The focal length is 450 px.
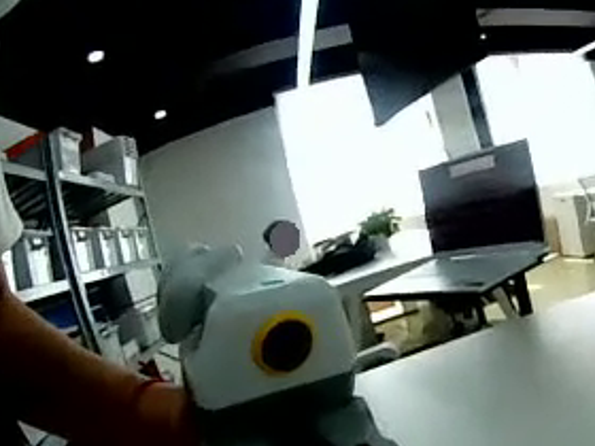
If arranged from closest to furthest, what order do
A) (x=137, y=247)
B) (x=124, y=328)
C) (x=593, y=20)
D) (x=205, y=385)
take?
(x=205, y=385) → (x=124, y=328) → (x=137, y=247) → (x=593, y=20)

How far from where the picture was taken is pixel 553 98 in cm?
435.7

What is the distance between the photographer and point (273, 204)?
4.390 meters

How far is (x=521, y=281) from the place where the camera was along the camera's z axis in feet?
3.092

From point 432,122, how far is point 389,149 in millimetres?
520

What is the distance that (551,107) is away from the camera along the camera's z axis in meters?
4.356

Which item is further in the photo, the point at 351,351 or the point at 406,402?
the point at 406,402

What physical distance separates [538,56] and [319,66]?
2420 millimetres

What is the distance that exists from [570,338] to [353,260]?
7.421 ft

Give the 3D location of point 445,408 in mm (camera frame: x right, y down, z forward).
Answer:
(187, 242, 528)

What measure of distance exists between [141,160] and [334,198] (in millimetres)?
2085

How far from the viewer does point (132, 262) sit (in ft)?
9.399

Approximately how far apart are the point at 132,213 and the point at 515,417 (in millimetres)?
3508

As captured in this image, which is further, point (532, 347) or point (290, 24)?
point (290, 24)

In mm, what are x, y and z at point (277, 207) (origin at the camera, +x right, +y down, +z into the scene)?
(-199, -156, 4384)

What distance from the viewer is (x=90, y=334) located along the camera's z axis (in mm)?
1967

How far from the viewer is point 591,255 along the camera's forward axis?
148.59 inches

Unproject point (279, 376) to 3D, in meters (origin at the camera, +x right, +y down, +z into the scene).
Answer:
(-0.009, 0.061, 0.177)

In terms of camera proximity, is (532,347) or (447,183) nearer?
(532,347)

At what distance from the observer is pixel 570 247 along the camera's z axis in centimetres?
399.7

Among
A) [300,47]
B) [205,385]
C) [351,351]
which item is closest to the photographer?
[205,385]

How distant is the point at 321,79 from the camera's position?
4.479 m

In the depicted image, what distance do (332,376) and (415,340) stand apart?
3.083 metres
